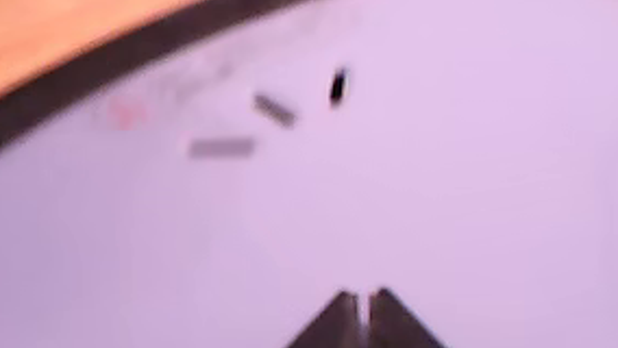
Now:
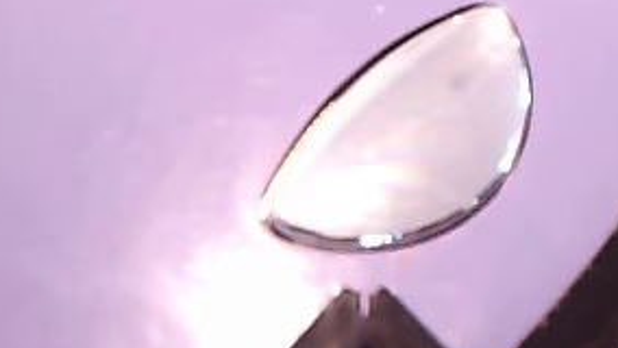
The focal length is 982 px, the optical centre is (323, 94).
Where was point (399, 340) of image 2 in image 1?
on the gripper
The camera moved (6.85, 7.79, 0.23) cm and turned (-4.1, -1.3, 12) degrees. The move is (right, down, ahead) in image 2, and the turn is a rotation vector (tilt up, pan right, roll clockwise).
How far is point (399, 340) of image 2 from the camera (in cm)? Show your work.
Match in image 1: it moves with the camera, so can't triangulate
Depth ≈ 11.3 cm
